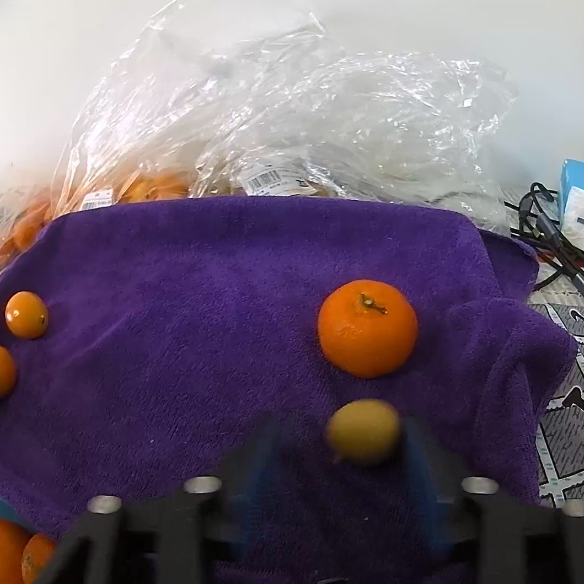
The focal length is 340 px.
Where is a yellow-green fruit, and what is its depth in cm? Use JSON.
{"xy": [363, 430], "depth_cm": 10.6}
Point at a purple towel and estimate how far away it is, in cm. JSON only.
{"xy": [182, 308], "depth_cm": 17.6}
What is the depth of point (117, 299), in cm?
18.2
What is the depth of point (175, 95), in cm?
23.1
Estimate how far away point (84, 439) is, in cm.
11.9
